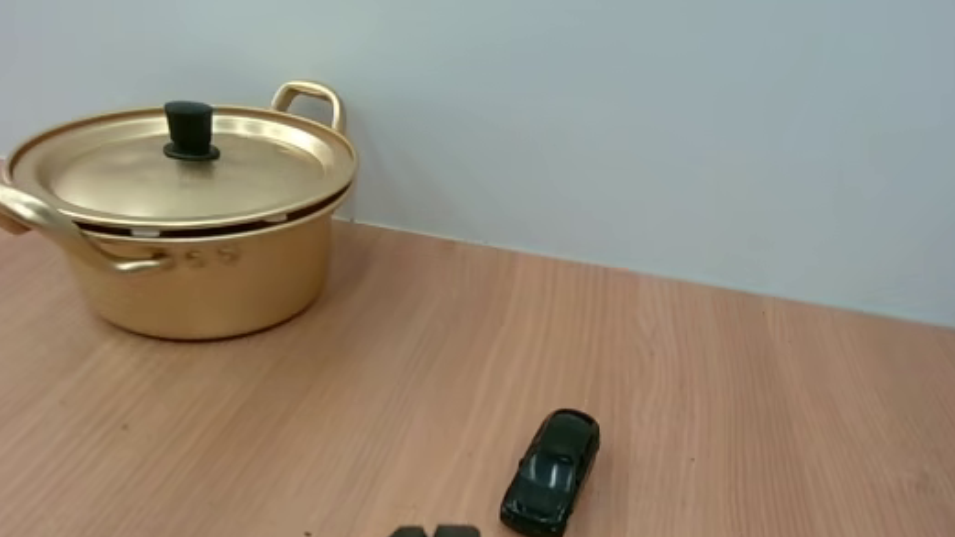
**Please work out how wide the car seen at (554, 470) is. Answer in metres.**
About 0.027 m across.

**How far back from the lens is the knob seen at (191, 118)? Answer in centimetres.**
Close to 35.4 cm.

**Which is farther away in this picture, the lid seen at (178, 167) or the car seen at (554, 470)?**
The lid is the more distant one.

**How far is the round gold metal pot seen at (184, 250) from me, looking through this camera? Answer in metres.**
Roughly 0.313 m from the viewpoint.

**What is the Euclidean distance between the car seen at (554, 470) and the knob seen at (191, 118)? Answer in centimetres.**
They're about 25.3 cm apart.

